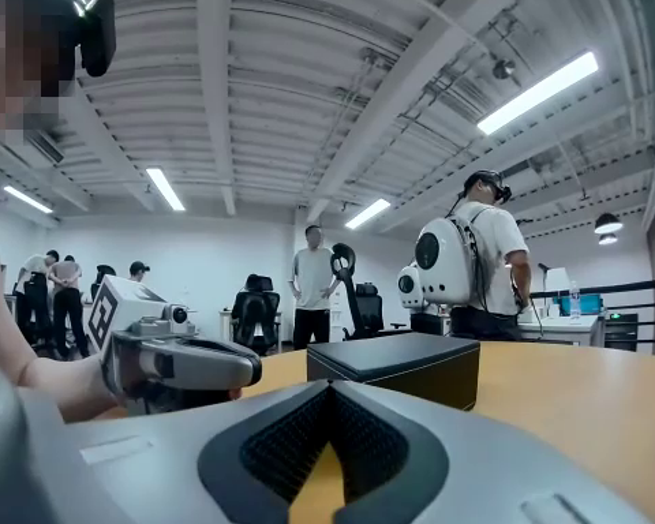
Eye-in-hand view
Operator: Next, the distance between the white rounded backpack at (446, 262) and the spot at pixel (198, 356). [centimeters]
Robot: 96 cm
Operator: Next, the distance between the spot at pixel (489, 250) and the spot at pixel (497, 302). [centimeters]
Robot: 25 cm
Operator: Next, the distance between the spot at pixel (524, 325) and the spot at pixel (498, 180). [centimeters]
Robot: 83 cm
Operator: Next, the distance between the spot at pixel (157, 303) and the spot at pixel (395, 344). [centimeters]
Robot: 29 cm
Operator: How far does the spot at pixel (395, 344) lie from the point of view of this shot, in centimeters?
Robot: 25 cm
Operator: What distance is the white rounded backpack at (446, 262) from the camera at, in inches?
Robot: 33 in
